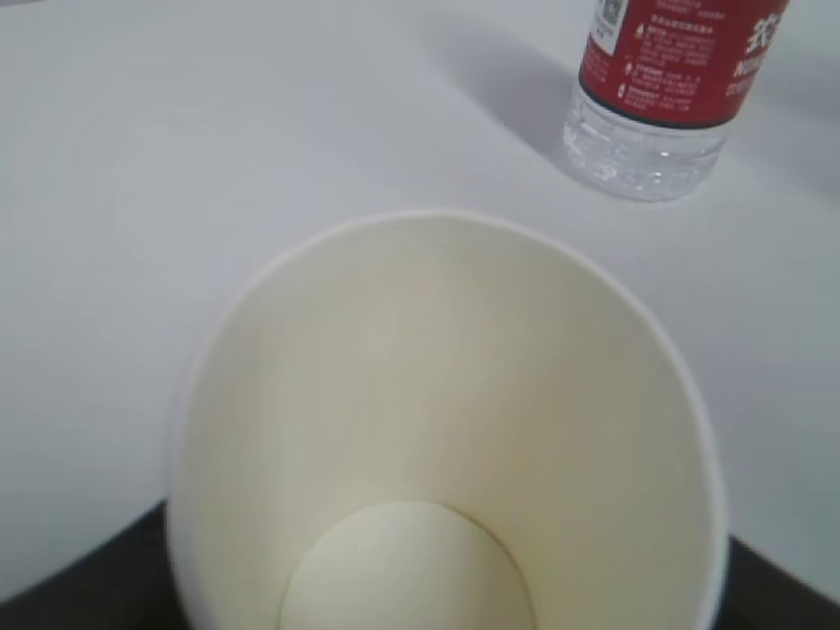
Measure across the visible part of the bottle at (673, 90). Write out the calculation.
Physical span ~ 5.4 cm
Opposite edges: (582, 65), (739, 108)
Apparent span = sqrt((739 - 582)**2 + (108 - 65)**2) = 163 px
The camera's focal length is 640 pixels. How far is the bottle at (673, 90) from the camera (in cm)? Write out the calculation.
Depth = focal length * physical span / apparent span = 640 * 5.4 / 163 = 21.2 cm
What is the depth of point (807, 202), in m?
0.251
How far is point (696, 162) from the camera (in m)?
0.230
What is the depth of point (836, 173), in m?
0.267
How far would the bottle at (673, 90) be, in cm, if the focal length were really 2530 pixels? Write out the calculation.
Depth = focal length * physical span / apparent span = 2530 * 5.4 / 163 = 83.8 cm
